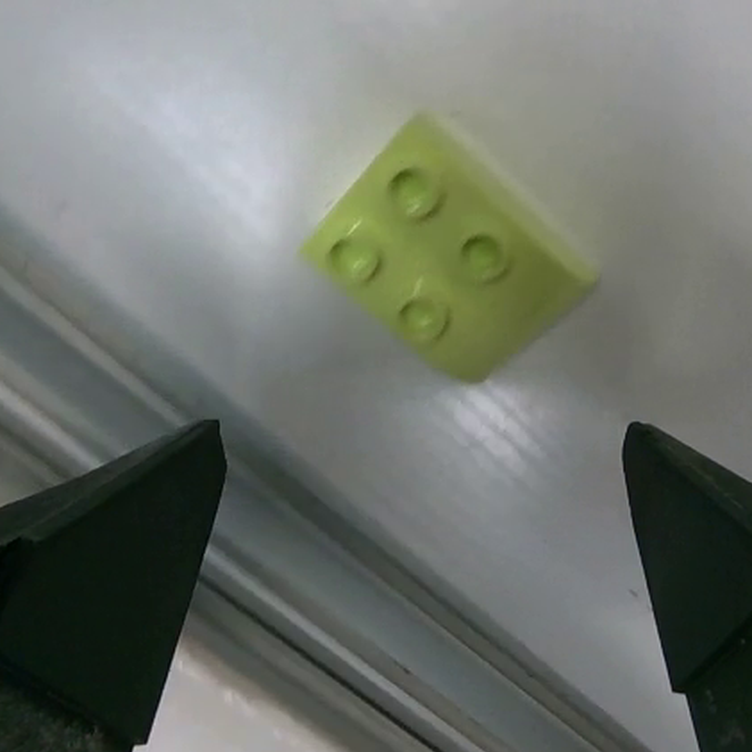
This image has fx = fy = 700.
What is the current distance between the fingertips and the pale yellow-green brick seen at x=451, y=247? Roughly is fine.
5 centimeters.
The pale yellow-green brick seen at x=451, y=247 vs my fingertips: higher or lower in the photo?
Higher.
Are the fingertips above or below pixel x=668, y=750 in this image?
Above.
